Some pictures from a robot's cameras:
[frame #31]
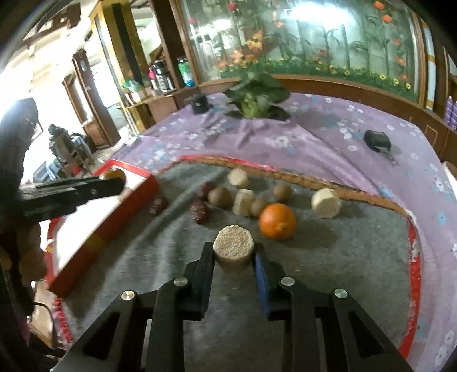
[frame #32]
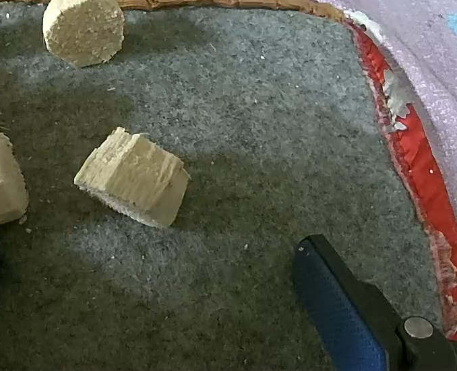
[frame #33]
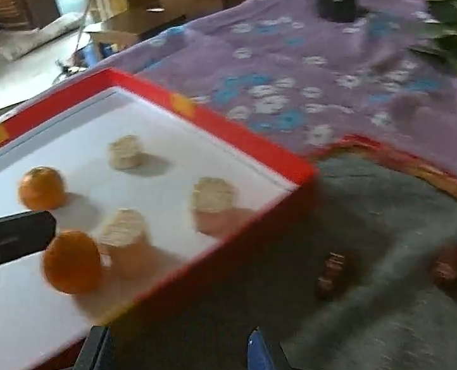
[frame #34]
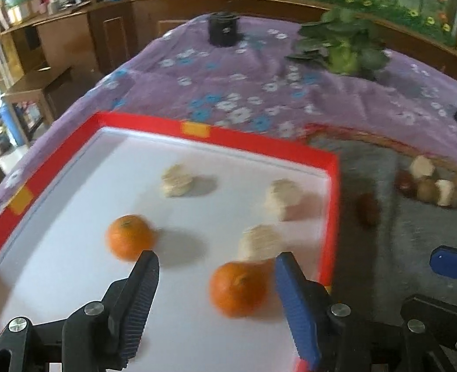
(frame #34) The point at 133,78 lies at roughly 37.1 centimetres from the camera.
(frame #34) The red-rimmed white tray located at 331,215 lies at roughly 18.7 centimetres from the camera.
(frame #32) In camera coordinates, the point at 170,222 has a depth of 11.3 centimetres.
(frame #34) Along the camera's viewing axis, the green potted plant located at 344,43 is 36.8 centimetres out.
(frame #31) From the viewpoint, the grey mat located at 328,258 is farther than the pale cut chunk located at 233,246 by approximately 3.2 centimetres.
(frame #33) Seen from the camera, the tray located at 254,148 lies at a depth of 25.3 centimetres.
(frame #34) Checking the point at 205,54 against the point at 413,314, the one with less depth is the point at 413,314.
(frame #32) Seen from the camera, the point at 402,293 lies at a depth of 12.2 centimetres.
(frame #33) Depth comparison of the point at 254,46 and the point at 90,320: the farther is the point at 254,46.
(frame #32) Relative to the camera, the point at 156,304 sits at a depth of 11.0 centimetres.
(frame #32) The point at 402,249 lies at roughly 12.9 centimetres from the camera.
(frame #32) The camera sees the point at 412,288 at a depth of 12.3 centimetres.
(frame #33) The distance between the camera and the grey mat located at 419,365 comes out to 15.7 centimetres.
